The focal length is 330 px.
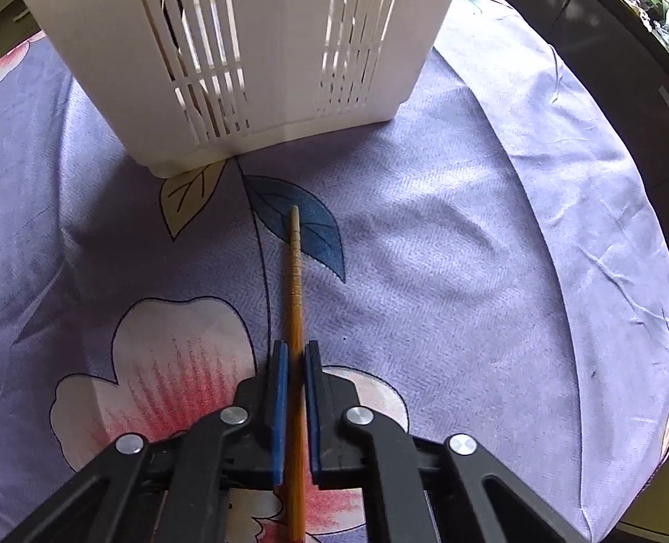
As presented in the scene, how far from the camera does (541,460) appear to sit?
0.429ft

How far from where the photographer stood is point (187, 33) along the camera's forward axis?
70mm

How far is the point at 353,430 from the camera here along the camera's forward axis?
7.5cm

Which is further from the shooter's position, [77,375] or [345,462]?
[77,375]

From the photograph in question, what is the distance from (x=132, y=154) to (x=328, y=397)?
12.0 centimetres

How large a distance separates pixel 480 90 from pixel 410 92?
0.080m

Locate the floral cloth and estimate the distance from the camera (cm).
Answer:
[486, 252], 15.2 cm

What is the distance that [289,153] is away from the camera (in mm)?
150

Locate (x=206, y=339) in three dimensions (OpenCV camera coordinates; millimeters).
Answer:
(-52, 28, 126)

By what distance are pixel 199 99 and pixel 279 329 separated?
0.094 m

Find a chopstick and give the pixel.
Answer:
[295,306]

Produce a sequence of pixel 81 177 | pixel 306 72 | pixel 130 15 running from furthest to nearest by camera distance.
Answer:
pixel 81 177 > pixel 306 72 > pixel 130 15

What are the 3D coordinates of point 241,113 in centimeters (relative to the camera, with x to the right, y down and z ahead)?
(-3.5, -6.3, 11.7)

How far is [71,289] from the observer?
0.395ft

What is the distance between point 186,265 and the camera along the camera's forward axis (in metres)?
0.132

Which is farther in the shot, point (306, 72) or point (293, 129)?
point (293, 129)

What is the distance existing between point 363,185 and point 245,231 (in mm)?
58

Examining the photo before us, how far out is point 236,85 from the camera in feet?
0.329

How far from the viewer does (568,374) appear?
0.470 feet
